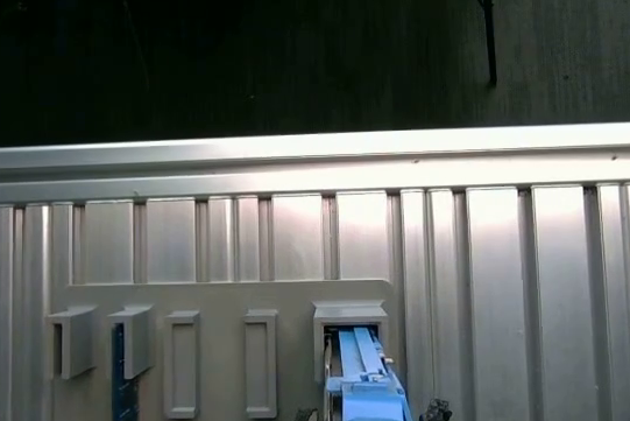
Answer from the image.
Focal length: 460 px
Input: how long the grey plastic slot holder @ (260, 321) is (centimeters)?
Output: Roughly 6.1 centimeters at its longest.
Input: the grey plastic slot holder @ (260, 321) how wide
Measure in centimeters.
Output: 1.8 centimeters wide.
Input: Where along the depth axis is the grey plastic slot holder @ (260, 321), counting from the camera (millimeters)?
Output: About 263 millimeters.
